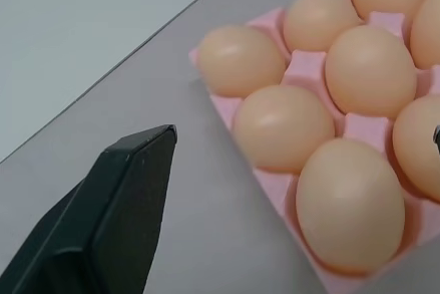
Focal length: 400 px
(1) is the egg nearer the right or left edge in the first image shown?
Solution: right
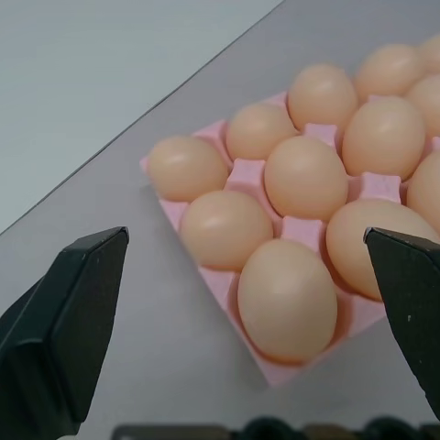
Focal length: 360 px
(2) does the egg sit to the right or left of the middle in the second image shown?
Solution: right
